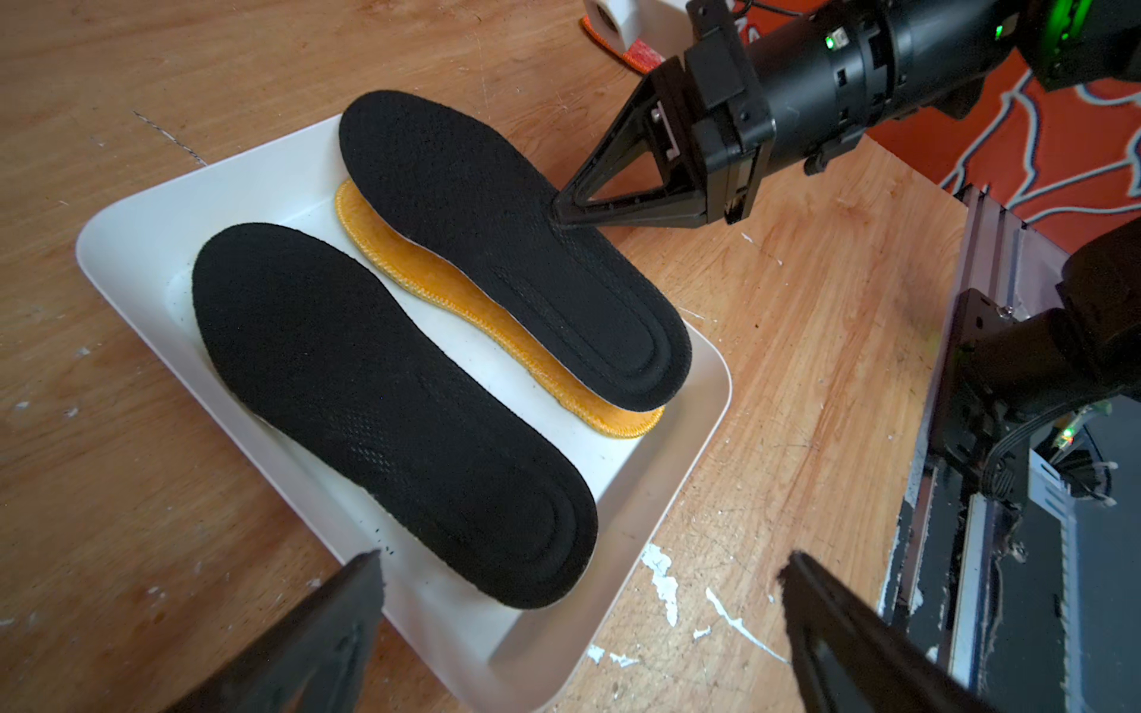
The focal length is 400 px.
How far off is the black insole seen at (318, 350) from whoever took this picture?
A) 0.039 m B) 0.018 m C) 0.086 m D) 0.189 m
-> D) 0.189 m
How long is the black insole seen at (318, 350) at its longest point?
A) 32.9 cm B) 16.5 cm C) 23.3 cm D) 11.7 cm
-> C) 23.3 cm
